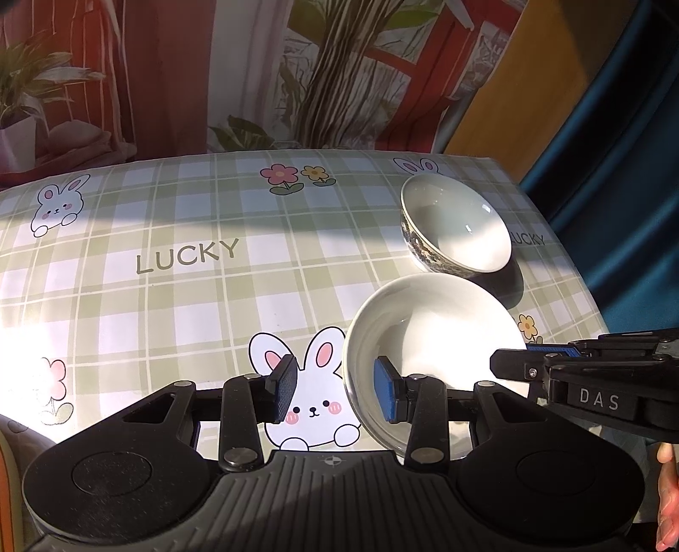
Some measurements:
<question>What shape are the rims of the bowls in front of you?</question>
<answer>The rims of the bowls are round.</answer>
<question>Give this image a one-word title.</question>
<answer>Bowls</answer>
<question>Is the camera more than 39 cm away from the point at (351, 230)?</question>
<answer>No</answer>
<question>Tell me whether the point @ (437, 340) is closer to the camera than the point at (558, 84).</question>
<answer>Yes</answer>
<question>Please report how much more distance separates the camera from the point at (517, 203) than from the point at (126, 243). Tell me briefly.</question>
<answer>17.4 cm, approximately.</answer>
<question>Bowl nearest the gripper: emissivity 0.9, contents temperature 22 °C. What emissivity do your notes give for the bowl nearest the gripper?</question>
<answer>An emissivity of 0.9.</answer>
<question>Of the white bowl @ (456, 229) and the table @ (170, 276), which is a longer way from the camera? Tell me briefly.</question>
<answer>It's the white bowl.</answer>
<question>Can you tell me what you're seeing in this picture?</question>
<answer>Two white bowls sit on a checked tablecloth printed with bunnies and flowers, with black gripper parts in the foreground and curtains behind the table.</answer>
